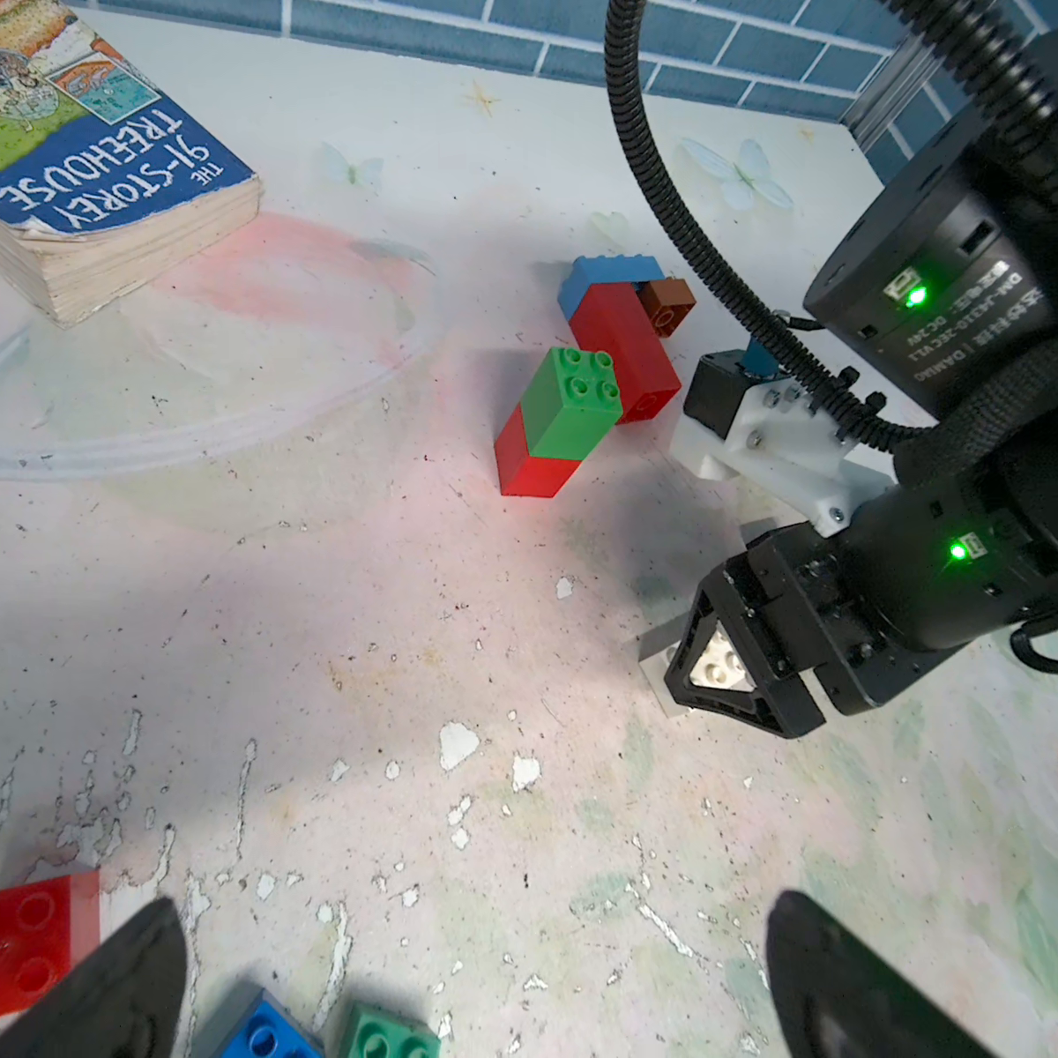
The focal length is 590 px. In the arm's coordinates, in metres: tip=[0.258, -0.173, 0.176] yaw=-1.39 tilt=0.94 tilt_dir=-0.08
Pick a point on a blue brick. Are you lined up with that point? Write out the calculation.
Blue brick: at (592, 270)
Going straight down, the gripper lands at: (335, 872)
Offset right in the picture ≈ 0.125 m
Offset up in the picture ≈ 0.320 m
Picture right, in the arm's axes = (cos(yaw), sin(yaw)) = (cos(-1.39), sin(-1.39)) = (0.180, -0.984)
Picture up, in the arm's axes = (-sin(yaw), cos(yaw)) = (0.984, 0.180)
Move = offset right × picture right + offset up × picture up = 0.125 × (0.180, -0.984) + 0.320 × (0.984, 0.180) = (0.337, -0.065) m
New position = tip + move = (0.258, -0.173) + (0.337, -0.065) = (0.595, -0.238) m
Length of the move = √(0.337² + (-0.065)²) = 0.343 m
Lined up (within 0.02 m)? 0.343 ≥ 0.02, so no
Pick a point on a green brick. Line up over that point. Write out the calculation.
Green brick: at (574, 406)
Going straight down, the gripper lands at: (335, 872)
Offset right in the picture ≈ 0.079 m
Offset up in the picture ≈ 0.179 m
Picture right, in the arm's axes = (cos(yaw), sin(yaw)) = (cos(-1.39), sin(-1.39)) = (0.180, -0.984)
Picture up, in the arm's axes = (-sin(yaw), cos(yaw)) = (0.984, 0.180)
Move = offset right × picture right + offset up × picture up = 0.079 × (0.180, -0.984) + 0.179 × (0.984, 0.180) = (0.190, -0.046) m
New position = tip + move = (0.258, -0.173) + (0.190, -0.046) = (0.448, -0.219) m
Length of the move = √(0.190² + (-0.046)²) = 0.195 m
Lined up already (within 0.02 m)? 0.195 ≥ 0.02, so no
